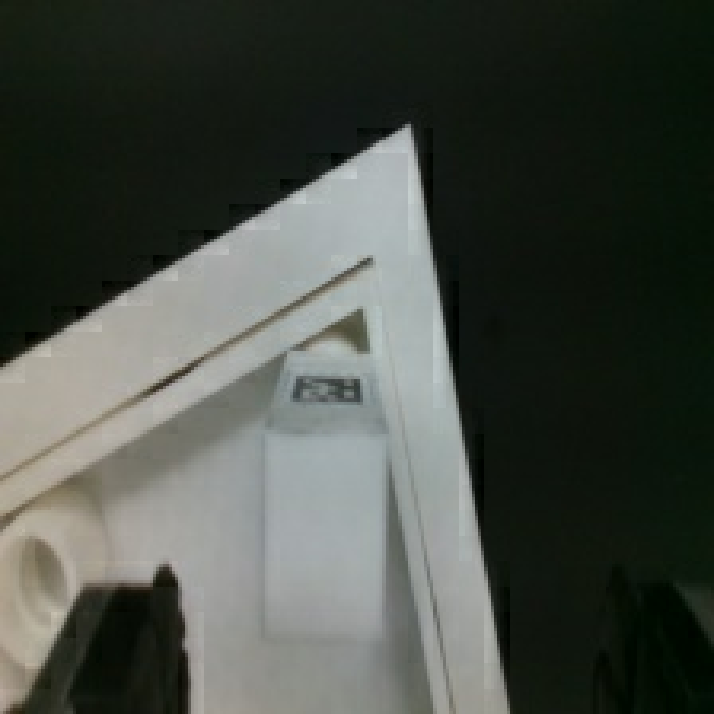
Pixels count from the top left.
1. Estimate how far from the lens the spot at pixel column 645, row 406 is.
Looks like 21.3 centimeters.
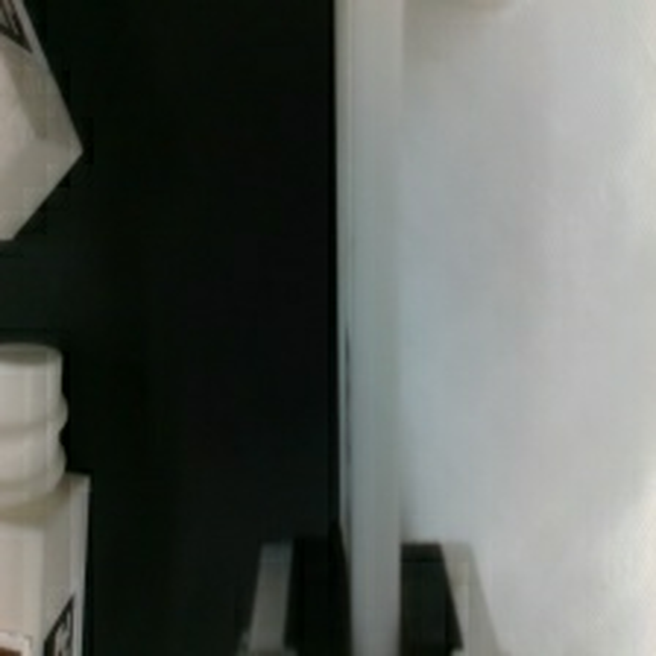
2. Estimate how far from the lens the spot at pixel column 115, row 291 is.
Looks like 16.0 centimeters.
